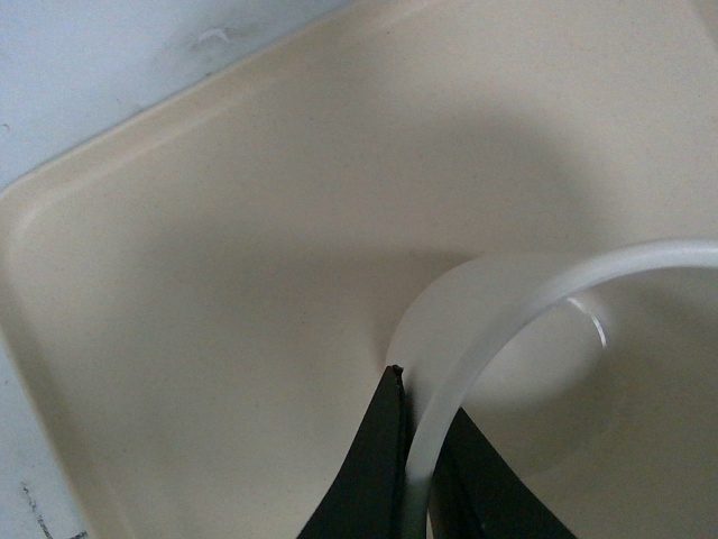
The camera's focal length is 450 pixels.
need distance the plate near (x=226, y=282) to the point at (x=624, y=94)
Answer in m.
=> Approx. 0.164 meters
What depth does the camera see the plate near (x=226, y=282) at, in m?
=> Approx. 0.167 meters
Range to the point at (x=88, y=261), in m?
=> Approx. 0.169 meters
What's the range from the camera to the point at (x=101, y=117), in m?
=> Approx. 0.171 meters
